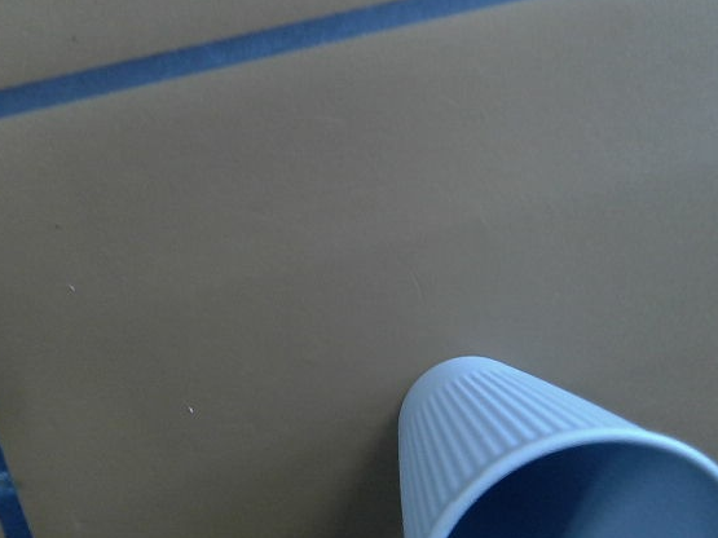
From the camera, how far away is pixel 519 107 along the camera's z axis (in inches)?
9.09

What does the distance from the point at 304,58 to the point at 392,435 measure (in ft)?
0.49

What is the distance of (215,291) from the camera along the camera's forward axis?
228mm

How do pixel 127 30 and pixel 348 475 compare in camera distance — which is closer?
pixel 127 30

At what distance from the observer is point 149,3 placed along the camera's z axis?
215 mm

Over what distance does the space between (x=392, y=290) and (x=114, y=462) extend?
12.6 cm

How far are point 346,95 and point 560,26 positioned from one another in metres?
0.09

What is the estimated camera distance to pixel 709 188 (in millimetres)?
241

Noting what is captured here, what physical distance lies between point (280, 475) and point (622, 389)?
143 mm

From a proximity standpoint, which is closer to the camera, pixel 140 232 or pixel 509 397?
pixel 509 397

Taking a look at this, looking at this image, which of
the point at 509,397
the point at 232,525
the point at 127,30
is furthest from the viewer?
the point at 232,525

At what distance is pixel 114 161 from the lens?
0.721ft

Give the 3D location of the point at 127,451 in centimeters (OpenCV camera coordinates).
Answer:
(-8.9, 7.1, 23.1)

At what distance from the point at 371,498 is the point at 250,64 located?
0.17 m

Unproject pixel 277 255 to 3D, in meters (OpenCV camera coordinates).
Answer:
(-0.031, -0.005, 0.228)

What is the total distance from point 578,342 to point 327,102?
136 mm

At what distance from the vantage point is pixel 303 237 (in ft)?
0.75

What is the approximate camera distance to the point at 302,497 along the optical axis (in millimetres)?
239

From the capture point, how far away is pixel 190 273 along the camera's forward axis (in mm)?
226

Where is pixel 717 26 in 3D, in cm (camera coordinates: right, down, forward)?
(13.9, -9.4, 23.5)

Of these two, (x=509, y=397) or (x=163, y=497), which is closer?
(x=509, y=397)

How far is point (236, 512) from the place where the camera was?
0.24m

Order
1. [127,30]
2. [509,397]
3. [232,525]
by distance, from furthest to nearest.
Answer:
[232,525] > [127,30] > [509,397]
